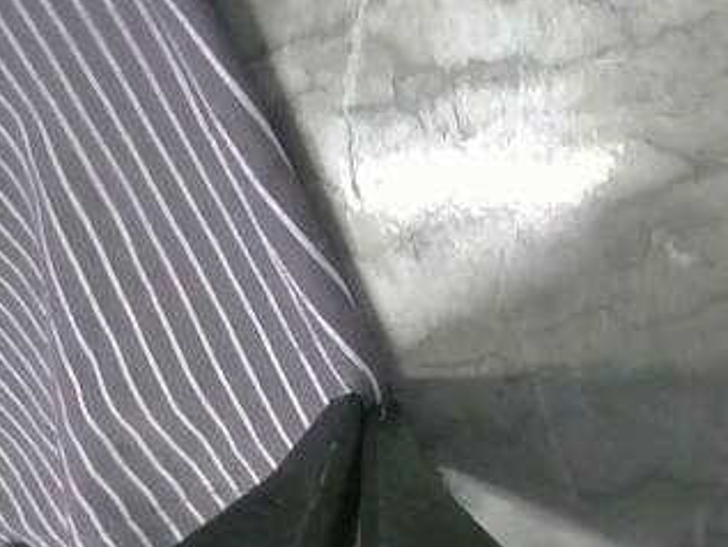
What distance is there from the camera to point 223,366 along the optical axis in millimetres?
176

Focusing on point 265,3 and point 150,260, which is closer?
point 265,3

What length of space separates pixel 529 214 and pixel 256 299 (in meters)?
0.061

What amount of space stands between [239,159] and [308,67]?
0.082 ft

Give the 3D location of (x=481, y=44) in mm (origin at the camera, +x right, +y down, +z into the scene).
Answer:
(15, -29, 115)

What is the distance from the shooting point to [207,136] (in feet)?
0.504

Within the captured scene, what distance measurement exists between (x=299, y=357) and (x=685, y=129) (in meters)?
0.083

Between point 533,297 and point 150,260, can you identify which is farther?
point 150,260

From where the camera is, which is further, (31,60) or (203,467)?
(203,467)

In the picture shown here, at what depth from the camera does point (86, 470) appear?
0.214 m

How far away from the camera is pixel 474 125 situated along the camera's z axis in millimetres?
120

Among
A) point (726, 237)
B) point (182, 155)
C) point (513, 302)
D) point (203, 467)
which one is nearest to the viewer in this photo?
point (726, 237)

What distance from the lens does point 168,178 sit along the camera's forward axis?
16.4cm

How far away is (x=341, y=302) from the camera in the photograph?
148 mm

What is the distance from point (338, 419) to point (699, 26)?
71 millimetres

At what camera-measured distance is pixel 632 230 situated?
11.4 cm

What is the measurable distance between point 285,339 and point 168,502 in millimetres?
61

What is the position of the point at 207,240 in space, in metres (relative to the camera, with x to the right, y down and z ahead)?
(-0.028, -0.006, 0.165)

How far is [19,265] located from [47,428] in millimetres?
43

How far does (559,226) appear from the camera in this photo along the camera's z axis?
4.70 inches

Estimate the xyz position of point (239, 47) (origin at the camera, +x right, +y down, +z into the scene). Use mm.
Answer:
(-19, -34, 138)

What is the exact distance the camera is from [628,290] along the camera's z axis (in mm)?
117

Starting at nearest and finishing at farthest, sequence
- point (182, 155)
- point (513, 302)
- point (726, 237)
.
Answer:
point (726, 237)
point (513, 302)
point (182, 155)
